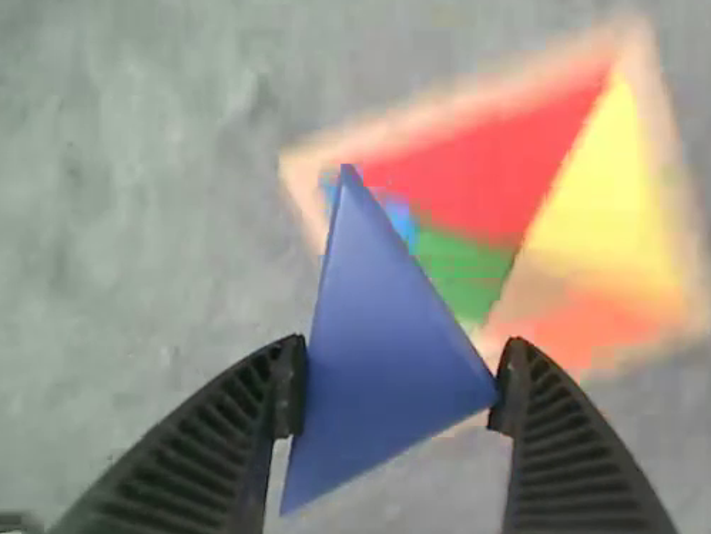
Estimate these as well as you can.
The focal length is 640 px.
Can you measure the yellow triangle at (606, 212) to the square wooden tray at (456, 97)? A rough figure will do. ~6 cm
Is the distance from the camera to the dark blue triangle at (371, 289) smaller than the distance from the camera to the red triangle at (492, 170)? Yep
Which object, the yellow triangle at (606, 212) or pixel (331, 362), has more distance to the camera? The yellow triangle at (606, 212)
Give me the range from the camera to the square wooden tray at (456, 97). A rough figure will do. ~20 cm
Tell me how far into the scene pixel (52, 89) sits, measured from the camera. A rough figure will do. ~20 cm
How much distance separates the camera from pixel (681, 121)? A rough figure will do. ~21 cm
